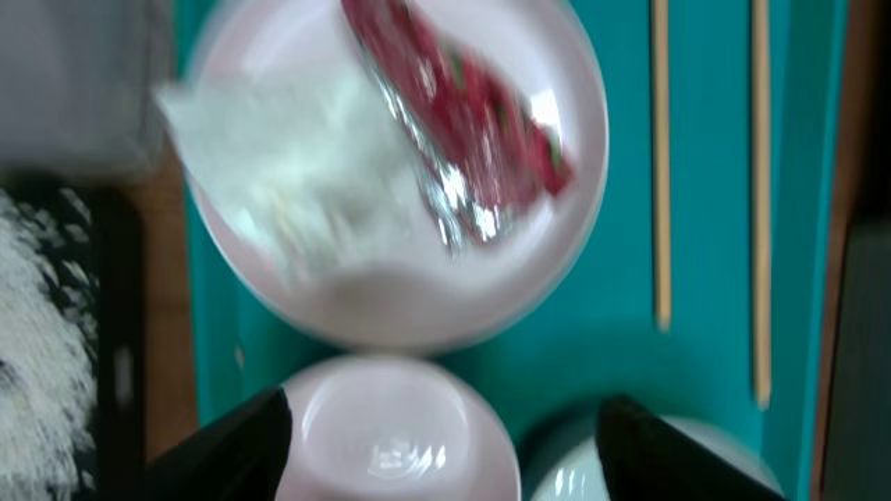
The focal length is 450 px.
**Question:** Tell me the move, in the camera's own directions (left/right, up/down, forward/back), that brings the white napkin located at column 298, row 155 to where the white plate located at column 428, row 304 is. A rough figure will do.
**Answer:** Right: 58 millimetres; down: 69 millimetres; forward: 14 millimetres

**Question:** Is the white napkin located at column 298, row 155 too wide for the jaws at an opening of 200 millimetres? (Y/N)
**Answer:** N

